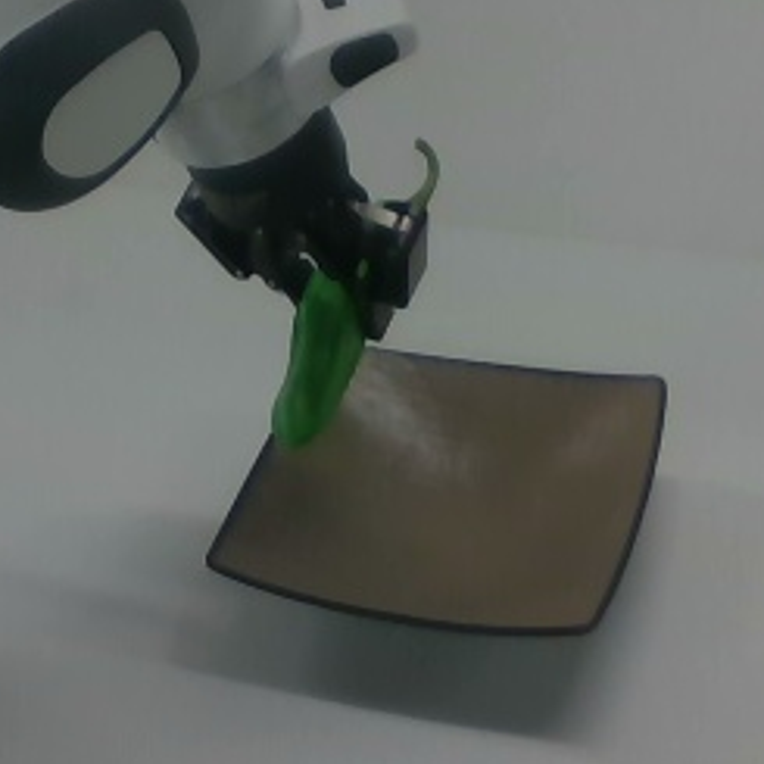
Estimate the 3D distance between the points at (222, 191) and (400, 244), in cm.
9.1
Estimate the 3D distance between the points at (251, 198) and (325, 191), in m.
0.04
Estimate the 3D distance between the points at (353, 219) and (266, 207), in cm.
5.0
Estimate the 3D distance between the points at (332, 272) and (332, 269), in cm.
0.3
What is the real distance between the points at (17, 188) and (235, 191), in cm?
15.0
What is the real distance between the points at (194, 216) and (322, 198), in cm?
9.6
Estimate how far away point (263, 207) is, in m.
0.89
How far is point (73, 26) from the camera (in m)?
0.74
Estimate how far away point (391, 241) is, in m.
0.90
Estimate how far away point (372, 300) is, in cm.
97.1
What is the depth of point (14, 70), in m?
0.74
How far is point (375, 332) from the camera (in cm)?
98.9
